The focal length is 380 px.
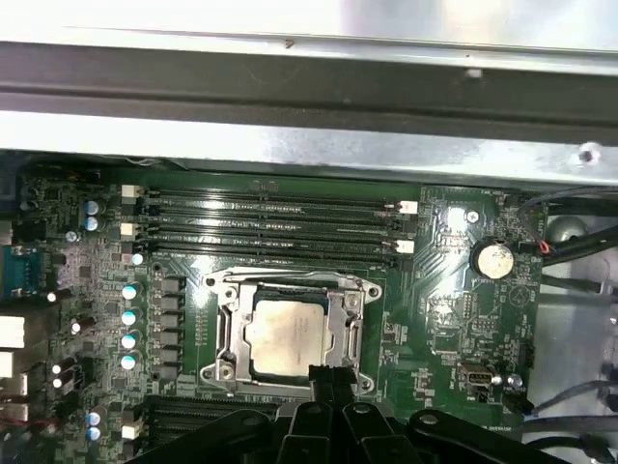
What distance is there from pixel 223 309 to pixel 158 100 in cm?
16.9

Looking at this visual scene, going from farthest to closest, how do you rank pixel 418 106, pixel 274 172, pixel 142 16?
pixel 142 16 → pixel 274 172 → pixel 418 106

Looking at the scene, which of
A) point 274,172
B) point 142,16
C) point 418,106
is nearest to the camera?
point 418,106

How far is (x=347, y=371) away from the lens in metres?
0.157

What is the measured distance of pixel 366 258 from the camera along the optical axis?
0.221 meters

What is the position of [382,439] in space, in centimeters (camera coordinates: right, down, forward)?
(1.9, 5.1, 9.5)

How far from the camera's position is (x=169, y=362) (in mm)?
228

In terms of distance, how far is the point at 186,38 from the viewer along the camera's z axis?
0.245 metres

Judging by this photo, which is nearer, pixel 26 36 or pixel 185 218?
pixel 26 36

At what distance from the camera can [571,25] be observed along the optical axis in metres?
0.237

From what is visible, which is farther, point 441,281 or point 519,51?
point 519,51

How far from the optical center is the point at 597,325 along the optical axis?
0.238 meters

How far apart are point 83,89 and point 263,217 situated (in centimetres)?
15.3

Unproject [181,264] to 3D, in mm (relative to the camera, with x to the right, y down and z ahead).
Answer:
(-75, 16, 225)

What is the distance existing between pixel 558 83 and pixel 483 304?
0.181m

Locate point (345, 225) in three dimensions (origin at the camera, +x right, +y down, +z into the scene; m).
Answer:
(0.021, -0.006, 0.219)

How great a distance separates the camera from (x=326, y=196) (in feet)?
0.717

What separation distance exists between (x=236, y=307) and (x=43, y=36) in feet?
0.572

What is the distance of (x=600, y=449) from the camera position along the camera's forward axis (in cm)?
23.6

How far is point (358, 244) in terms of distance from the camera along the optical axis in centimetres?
22.0

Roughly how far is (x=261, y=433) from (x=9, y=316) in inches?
6.84

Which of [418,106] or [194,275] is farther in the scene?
[194,275]

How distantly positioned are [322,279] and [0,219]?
6.86 inches
